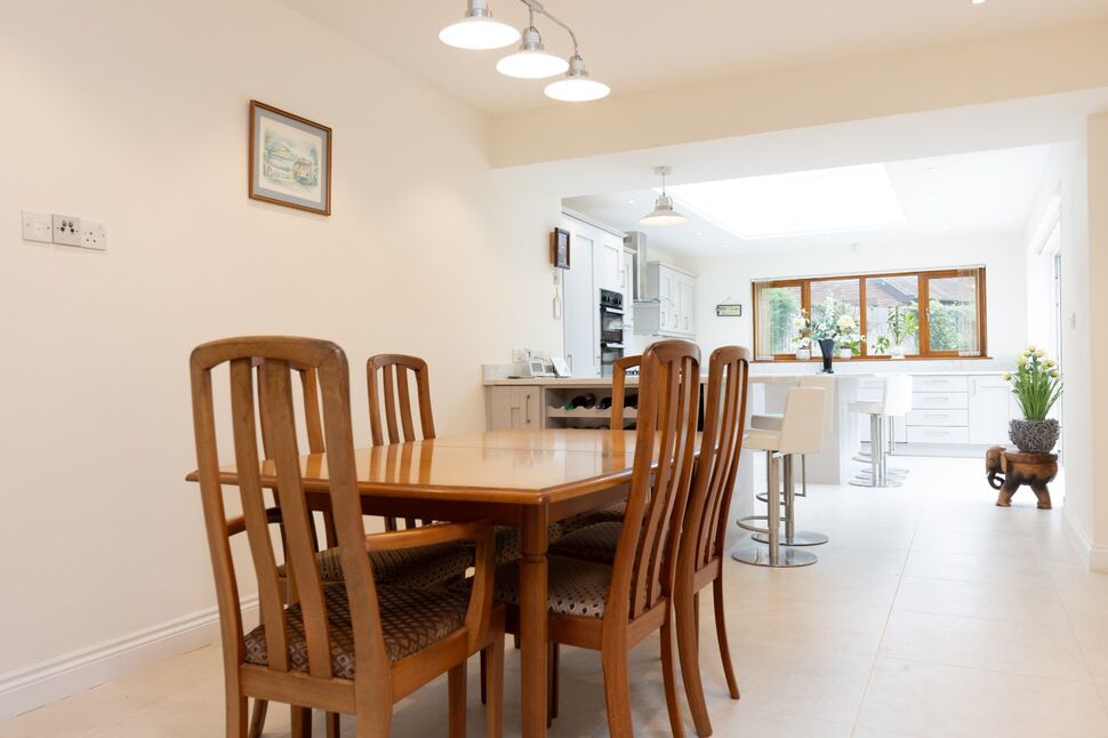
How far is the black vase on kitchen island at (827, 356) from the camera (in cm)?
647.3
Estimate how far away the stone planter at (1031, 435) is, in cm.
491.4
